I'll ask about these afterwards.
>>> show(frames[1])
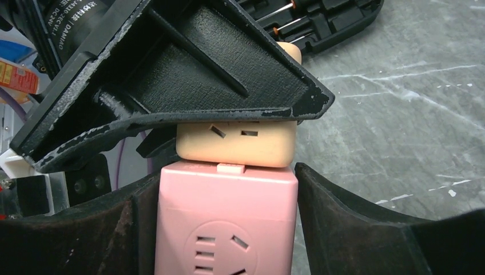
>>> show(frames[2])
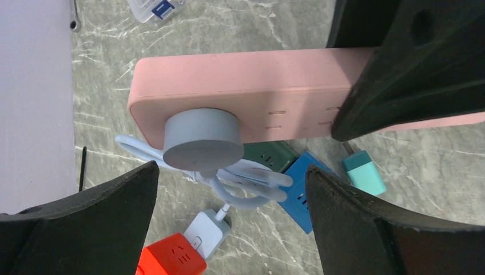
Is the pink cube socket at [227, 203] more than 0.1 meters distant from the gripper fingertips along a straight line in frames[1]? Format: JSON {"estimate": false}
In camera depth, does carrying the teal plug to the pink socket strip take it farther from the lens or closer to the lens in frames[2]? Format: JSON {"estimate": "closer"}
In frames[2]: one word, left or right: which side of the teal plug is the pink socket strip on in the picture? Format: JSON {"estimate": "left"}
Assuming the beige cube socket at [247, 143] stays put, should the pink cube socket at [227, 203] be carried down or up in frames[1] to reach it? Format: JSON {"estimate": "up"}
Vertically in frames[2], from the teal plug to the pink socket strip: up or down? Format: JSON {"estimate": "up"}
